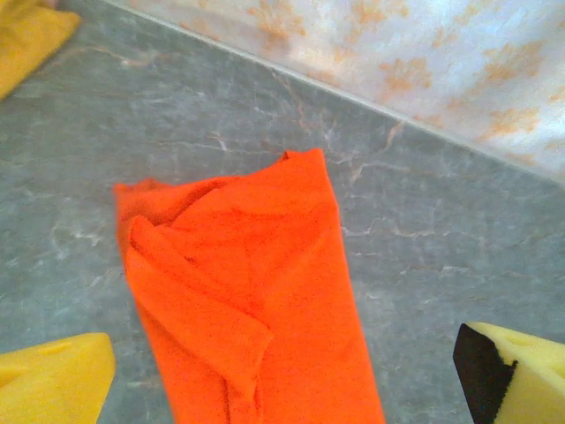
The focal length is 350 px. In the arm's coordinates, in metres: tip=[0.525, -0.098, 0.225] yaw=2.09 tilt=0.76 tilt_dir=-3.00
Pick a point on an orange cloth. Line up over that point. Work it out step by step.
Orange cloth: at (234, 260)
Where the gripper would land: (207, 315)
Error right in the picture ≈ 0.023 m
Error up in the picture ≈ 0.044 m
Picture right, in the arm's axes = (cos(yaw), sin(yaw)) = (cos(2.09), sin(2.09)) = (-0.496, 0.868)
Picture up, in the arm's axes = (-sin(yaw), cos(yaw)) = (-0.868, -0.496)
Move = error right · picture right + error up · picture up = 0.023 · (-0.496, 0.868) + 0.044 · (-0.868, -0.496) = (-0.050, -0.002) m
Goal = tip + move = (0.525, -0.098) + (-0.050, -0.002) = (0.475, -0.100) m
Length of the move = √((-0.050)² + (-0.002)²) = 0.050 m
Already lined up (within 0.02 m)? 0.050 ≥ 0.02, so no
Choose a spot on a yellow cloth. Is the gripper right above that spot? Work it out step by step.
Yellow cloth: at (33, 30)
Where the gripper would land: (207, 315)
Error right in the picture ≈ -0.145 m
Error up in the picture ≈ 0.222 m
Picture right, in the arm's axes = (cos(yaw), sin(yaw)) = (cos(2.09), sin(2.09)) = (-0.496, 0.868)
Picture up, in the arm's axes = (-sin(yaw), cos(yaw)) = (-0.868, -0.496)
Move = error right · picture right + error up · picture up = -0.145 · (-0.496, 0.868) + 0.222 · (-0.868, -0.496) = (-0.121, -0.236) m
Goal = tip + move = (0.525, -0.098) + (-0.121, -0.236) = (0.404, -0.334) m
Length of the move = √((-0.121)² + (-0.236)²) = 0.265 m
Lined up (within 0.02 m)? 0.265 ≥ 0.02, so no
